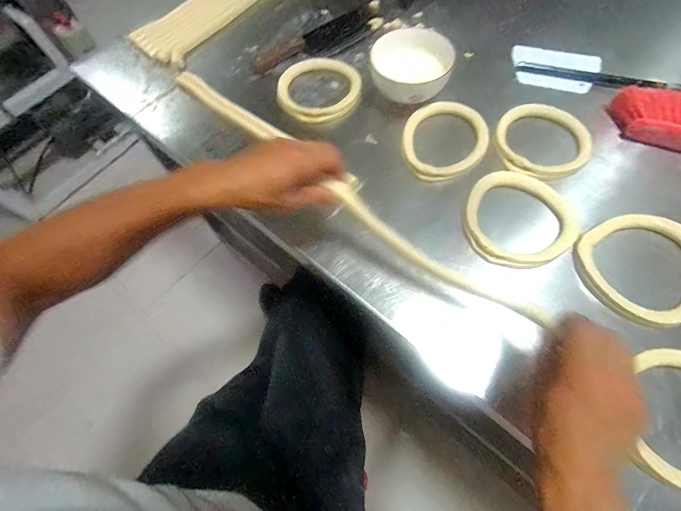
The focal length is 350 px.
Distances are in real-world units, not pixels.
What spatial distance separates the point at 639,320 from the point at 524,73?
0.48 m

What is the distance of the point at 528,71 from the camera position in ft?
2.22

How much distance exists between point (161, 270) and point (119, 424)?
595 mm

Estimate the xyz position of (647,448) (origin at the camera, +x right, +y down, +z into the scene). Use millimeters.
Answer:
(348, 219, 402)

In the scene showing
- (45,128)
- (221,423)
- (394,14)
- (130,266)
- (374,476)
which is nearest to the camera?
(221,423)

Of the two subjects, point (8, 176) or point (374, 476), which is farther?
point (8, 176)

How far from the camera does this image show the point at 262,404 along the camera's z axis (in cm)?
62.5

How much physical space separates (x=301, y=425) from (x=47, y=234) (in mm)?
467

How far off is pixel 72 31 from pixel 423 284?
175.2cm

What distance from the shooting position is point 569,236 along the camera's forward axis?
502 millimetres

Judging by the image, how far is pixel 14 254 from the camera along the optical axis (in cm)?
34.5

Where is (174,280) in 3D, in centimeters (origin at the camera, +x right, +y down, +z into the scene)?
(-68.1, 10.1, 145.5)

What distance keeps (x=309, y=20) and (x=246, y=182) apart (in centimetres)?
62.0

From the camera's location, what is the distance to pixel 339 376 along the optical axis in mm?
639

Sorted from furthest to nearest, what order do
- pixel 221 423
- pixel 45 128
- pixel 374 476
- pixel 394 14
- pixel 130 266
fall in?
pixel 45 128 > pixel 130 266 > pixel 374 476 > pixel 394 14 > pixel 221 423

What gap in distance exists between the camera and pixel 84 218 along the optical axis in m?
0.35

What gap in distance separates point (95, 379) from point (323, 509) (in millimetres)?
1226

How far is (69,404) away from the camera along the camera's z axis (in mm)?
1315

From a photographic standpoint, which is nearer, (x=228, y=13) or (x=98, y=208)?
(x=98, y=208)

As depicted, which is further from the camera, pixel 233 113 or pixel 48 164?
pixel 48 164

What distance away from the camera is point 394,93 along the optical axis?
2.023ft

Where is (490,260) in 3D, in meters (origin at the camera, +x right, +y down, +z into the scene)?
(0.212, 0.007, 0.503)

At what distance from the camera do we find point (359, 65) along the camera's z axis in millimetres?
708
